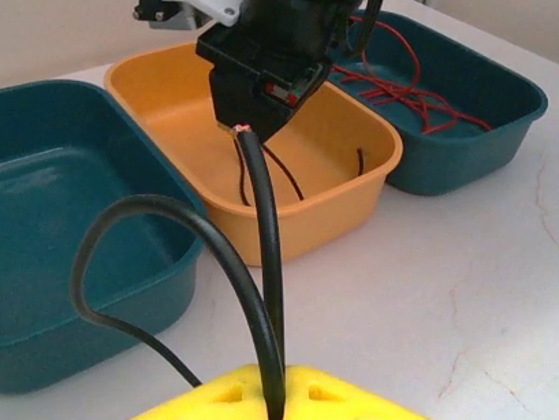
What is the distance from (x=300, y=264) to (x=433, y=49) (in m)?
0.300

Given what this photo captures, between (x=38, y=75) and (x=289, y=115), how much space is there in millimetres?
372

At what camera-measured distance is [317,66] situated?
0.316m

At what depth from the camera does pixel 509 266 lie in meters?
0.395

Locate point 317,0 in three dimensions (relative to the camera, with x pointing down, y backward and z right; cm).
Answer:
(-10.9, -27.7, 2.0)

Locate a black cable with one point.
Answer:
(219, 242)

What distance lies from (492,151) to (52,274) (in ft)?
1.125

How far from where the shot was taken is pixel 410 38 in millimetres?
570

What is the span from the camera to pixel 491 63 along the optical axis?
501mm

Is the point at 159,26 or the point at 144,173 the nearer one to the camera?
the point at 159,26

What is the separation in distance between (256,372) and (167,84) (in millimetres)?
448

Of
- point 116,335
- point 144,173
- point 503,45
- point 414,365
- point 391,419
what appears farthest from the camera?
point 503,45

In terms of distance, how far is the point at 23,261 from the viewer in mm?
364

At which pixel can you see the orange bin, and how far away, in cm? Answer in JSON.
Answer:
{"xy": [310, 218], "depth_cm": 34.9}

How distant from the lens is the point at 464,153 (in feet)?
1.345

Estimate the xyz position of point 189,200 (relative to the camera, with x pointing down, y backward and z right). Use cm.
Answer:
(-0.6, -32.9, -5.5)

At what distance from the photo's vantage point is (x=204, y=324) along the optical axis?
339 millimetres

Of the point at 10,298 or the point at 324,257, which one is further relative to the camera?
the point at 324,257

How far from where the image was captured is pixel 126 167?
0.411 m
